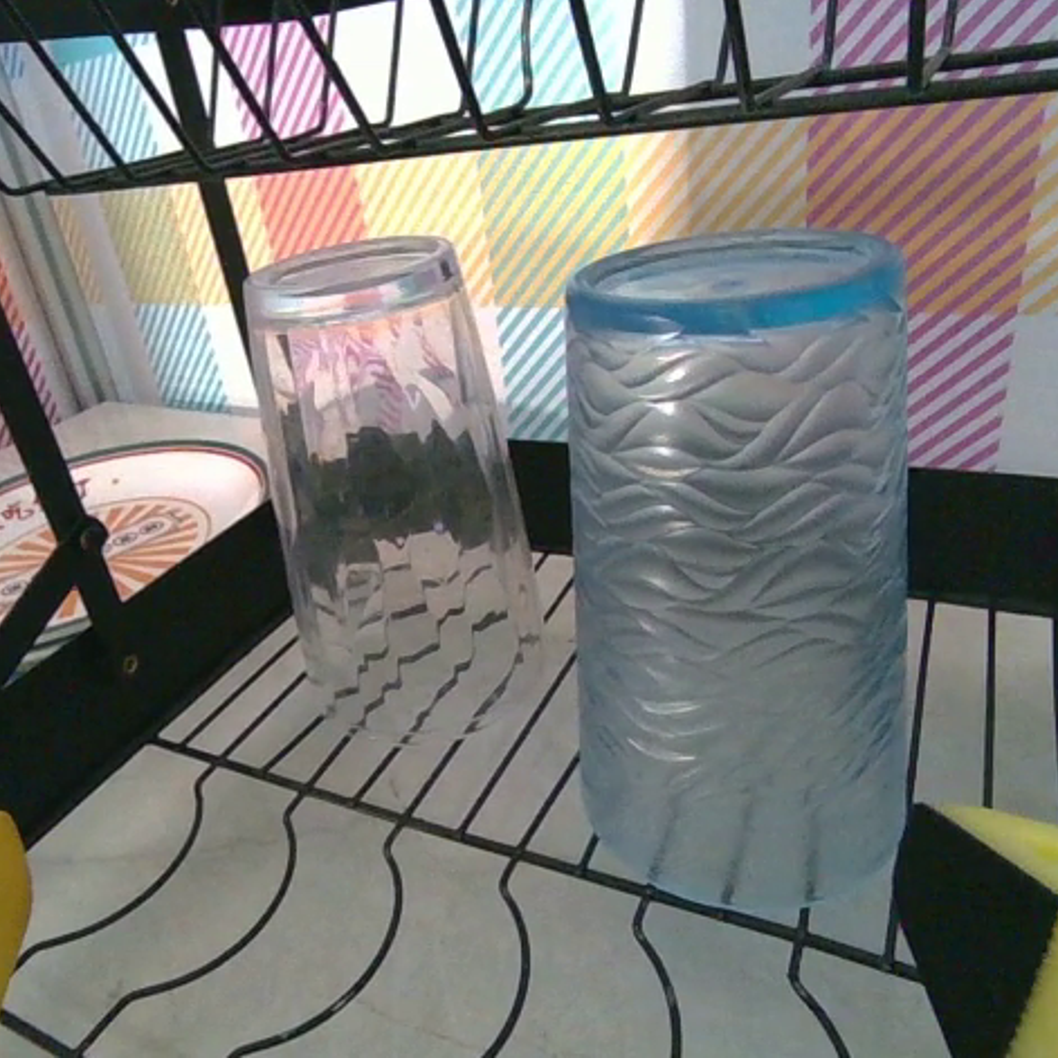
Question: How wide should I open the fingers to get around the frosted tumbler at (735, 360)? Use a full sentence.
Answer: For the frosted tumbler at (735, 360), the width is 7.0 centimeters.

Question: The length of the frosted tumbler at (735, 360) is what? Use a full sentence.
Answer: Based on the photo, the length of the frosted tumbler at (735, 360) is estimated at 15.4 centimeters.

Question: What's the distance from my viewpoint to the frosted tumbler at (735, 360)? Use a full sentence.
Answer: Seen from the camera, the frosted tumbler at (735, 360) lies at a depth of 15.8 centimeters.

